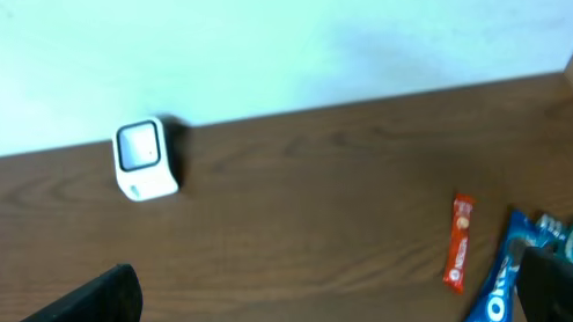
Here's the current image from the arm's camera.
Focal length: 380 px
The length of the white barcode scanner is what?
About 0.134 m.
Jaw opening for the white barcode scanner?
About 0.095 m.
